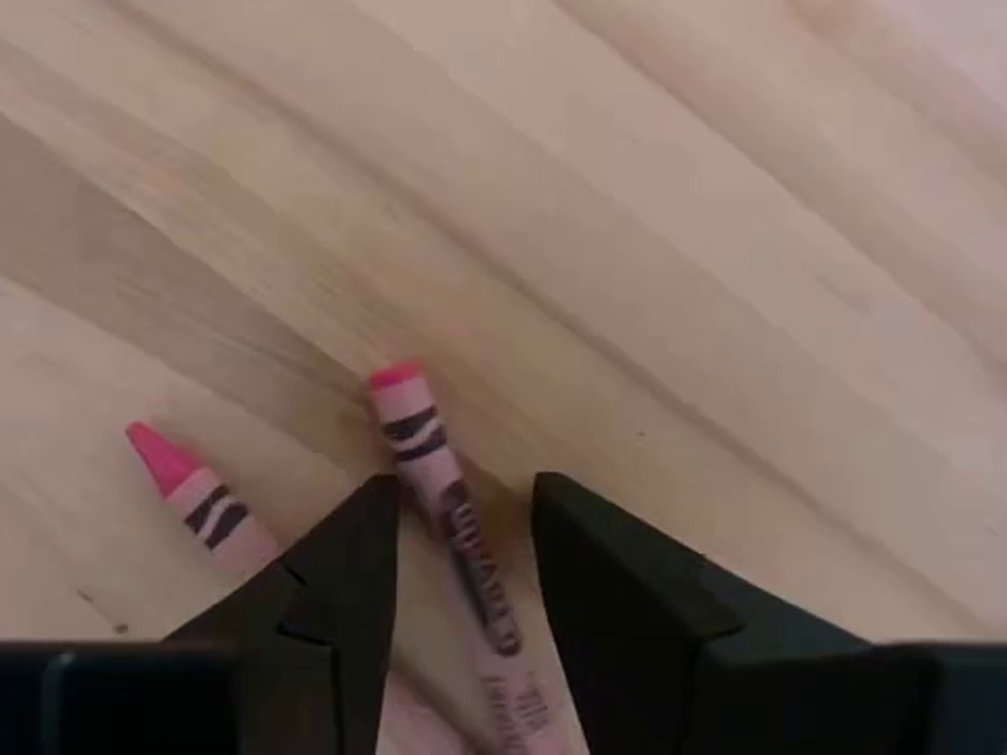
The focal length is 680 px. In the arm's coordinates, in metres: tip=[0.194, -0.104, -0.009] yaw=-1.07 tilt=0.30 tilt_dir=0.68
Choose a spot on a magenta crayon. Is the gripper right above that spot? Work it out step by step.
Magenta crayon: pixel (401, 391)
Where the gripper would land: (474, 496)
Offset right in the image ≈ -0.012 m
Offset up in the image ≈ 0.017 m
Image right, in the arm's axes = (cos(yaw), sin(yaw)) = (cos(-1.07), sin(-1.07)) = (0.480, -0.877)
Image up, in the arm's axes = (-sin(yaw), cos(yaw)) = (0.877, 0.480)
Move = offset right × image right + offset up × image up = -0.012 × (0.480, -0.877) + 0.017 × (0.877, 0.480) = (0.009, 0.019) m
Target = tip + move = (0.194, -0.104) + (0.009, 0.019) = (0.203, -0.085) m
Length of the move = √(0.009² + 0.019²) = 0.021 m
Lined up (within 0.02 m)? 0.021 ≥ 0.02, so no
